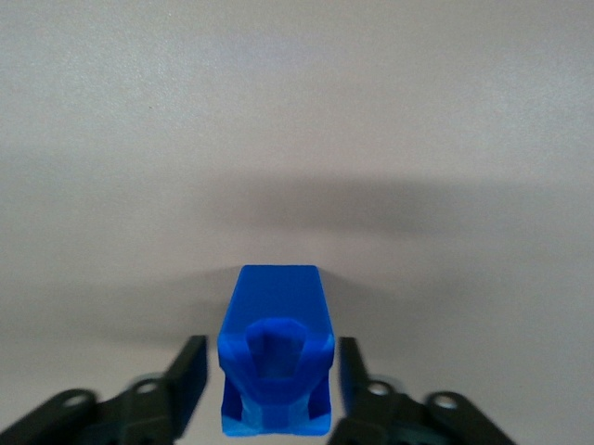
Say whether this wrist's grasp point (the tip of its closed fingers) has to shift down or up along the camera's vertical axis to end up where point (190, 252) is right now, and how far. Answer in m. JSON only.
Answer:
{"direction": "up", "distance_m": 0.036}

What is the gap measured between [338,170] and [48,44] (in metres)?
0.17

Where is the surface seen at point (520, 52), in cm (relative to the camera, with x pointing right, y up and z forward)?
(11.9, 9.3, 19.2)

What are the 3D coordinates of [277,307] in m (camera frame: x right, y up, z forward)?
(-0.011, -0.037, 0.156)

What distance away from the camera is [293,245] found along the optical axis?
21.2 cm

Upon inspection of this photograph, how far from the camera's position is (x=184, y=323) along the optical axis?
8.70 inches

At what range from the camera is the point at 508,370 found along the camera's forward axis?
236 mm

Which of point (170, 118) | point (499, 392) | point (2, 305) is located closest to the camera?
point (170, 118)

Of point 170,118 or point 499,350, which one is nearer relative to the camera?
point 170,118

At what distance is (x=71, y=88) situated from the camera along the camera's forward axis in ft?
0.62

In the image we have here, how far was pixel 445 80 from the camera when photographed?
7.66 inches

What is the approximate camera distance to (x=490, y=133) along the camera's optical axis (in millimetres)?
201

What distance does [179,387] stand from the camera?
0.365ft

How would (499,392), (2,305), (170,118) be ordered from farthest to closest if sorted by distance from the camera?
(499,392) > (2,305) > (170,118)

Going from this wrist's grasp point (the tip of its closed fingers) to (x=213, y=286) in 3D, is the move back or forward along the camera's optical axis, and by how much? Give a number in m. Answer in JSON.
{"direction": "forward", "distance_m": 0.062}

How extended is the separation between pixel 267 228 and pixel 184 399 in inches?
4.34

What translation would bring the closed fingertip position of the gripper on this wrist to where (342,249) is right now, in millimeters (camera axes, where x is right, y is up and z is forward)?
(34, 37, 59)

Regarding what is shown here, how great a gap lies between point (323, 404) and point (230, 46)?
0.18 m

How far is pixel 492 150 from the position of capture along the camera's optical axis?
0.667 ft

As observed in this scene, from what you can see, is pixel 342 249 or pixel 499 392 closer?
pixel 342 249

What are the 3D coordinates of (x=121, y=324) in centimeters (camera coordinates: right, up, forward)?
(-11.1, -6.3, 22.0)

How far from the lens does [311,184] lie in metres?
0.20

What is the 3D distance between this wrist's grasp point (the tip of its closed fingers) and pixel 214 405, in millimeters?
114

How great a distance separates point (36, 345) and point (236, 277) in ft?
0.44

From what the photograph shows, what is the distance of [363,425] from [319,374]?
0.05 meters

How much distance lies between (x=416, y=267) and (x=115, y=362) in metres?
0.20
